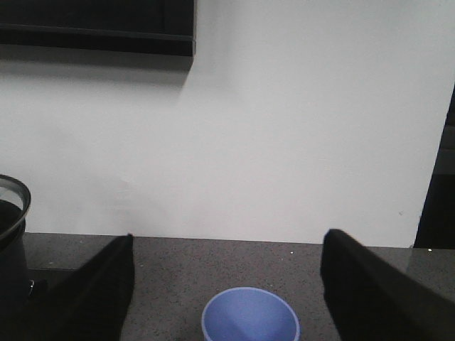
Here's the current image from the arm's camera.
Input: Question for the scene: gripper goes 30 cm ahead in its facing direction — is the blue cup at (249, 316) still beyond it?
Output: No.
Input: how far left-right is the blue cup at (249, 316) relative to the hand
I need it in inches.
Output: Right by 0.8 in.
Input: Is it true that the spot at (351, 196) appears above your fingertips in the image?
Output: Yes.
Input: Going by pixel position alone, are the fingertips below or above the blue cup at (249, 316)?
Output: Above.
